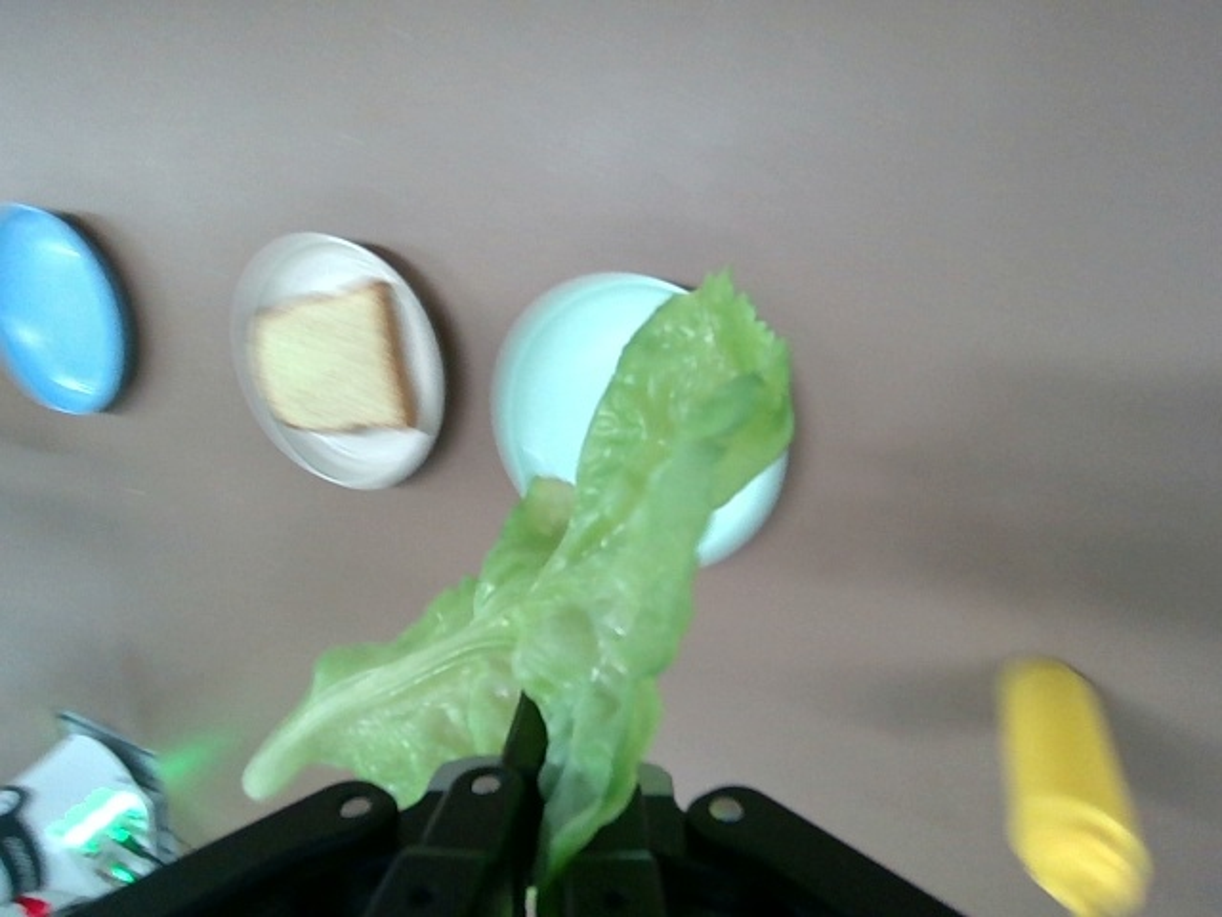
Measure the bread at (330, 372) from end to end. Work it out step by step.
Actual size ≈ 10.4 cm
Opposite edges: (316, 296), (342, 430)
Apparent size = sqrt((342 - 316)^2 + (430 - 296)^2) = 136 px
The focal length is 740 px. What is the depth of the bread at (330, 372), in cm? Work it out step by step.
Distance = focal length * actual size / apparent size = 740 * 10.4 / 136 = 56.6 cm
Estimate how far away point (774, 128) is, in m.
0.423
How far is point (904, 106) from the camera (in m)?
0.393
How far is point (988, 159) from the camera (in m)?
0.384
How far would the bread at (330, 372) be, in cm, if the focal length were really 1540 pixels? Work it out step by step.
Distance = focal length * actual size / apparent size = 1540 * 10.4 / 136 = 117.8 cm
